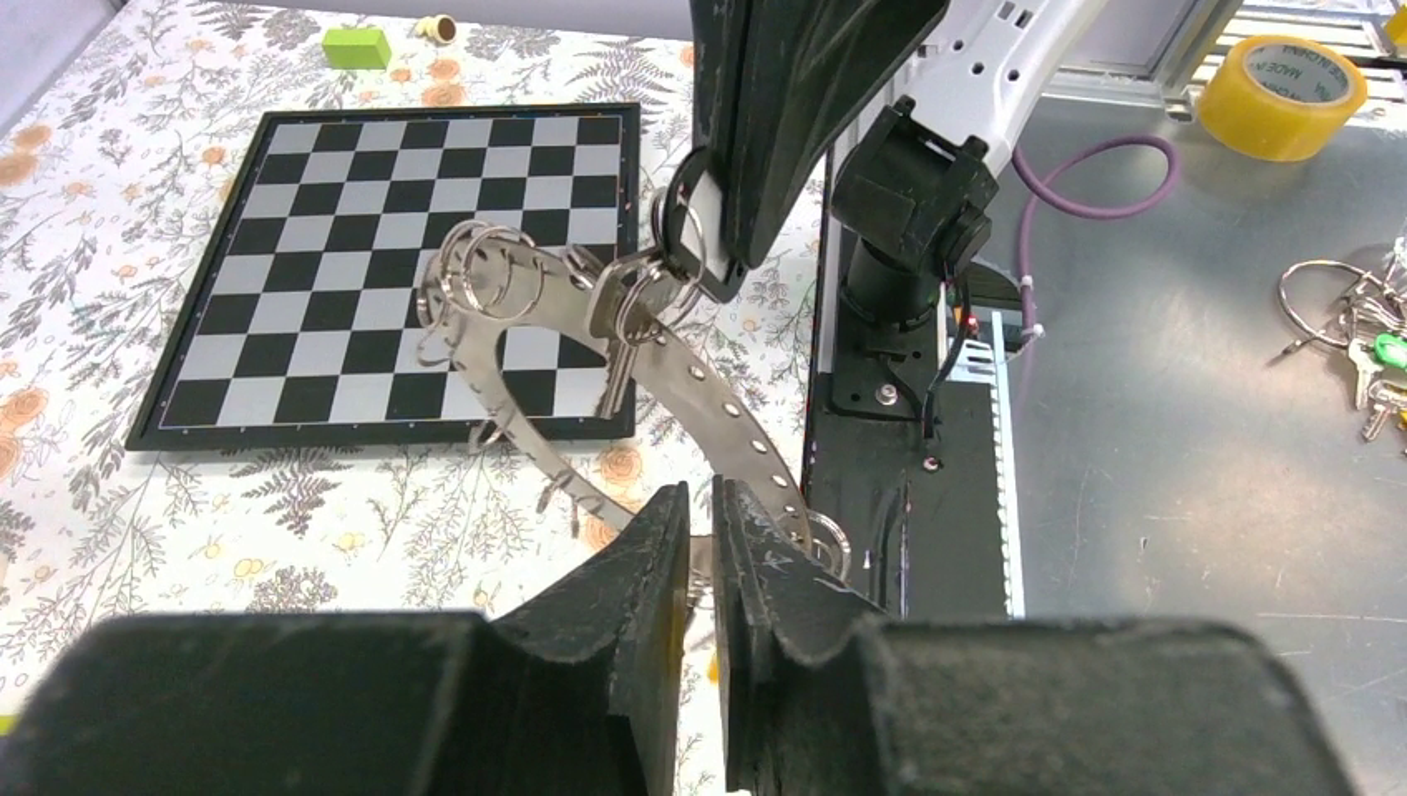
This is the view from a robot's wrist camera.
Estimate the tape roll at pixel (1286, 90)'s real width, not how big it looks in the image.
approximately 10.2 cm
